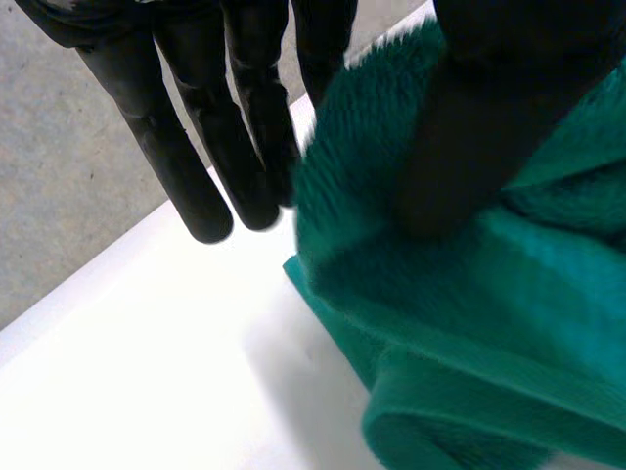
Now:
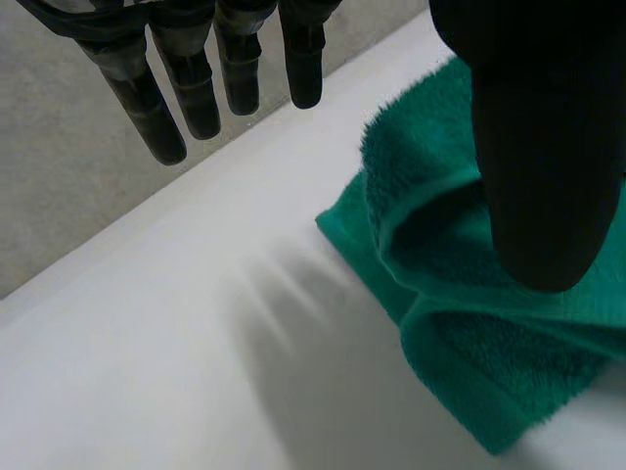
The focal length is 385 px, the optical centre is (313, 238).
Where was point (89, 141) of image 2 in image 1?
[51, 187]
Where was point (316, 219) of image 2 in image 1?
[283, 266]
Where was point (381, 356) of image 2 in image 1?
[352, 425]
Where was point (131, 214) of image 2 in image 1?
[100, 258]
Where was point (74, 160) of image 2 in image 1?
[36, 207]
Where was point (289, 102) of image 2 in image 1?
hidden
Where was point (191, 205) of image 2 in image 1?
[160, 248]
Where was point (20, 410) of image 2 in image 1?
out of view
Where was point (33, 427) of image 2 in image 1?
out of view
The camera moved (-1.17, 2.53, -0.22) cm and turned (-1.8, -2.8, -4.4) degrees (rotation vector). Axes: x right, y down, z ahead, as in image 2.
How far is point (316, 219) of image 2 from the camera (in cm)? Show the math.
Same point in image 1: (283, 266)
Lens distortion: small
Without the rotation = (283, 266) rotated by (1.8, 2.8, 4.4) degrees = (300, 252)
Shift in y = 252 - 219 = 33 px
Pixels from centre = 252 - 238 = 14 px
Depth = (focal length * move down - pixels from centre * move ahead) / shift = (385 * 2.53 - 14 * (-0.22)) / 33 = (974.05 - (-3.08)) / 33 = 977.13 / 33 = 29.6 cm
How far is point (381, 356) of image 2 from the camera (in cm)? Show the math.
Same point in image 1: (352, 425)
Lens distortion: small
Without the rotation = (352, 425) rotated by (1.8, 2.8, 4.4) degrees = (356, 414)
Shift in y = 414 - 356 = 58 px
Pixels from centre = 414 - 238 = 176 px
Depth = (focal length * move down - pixels from centre * move ahead) / shift = (385 * 2.53 - 176 * (-0.22)) / 58 = (974.05 - (-38.72)) / 58 = 1012.77 / 58 = 17.5 cm
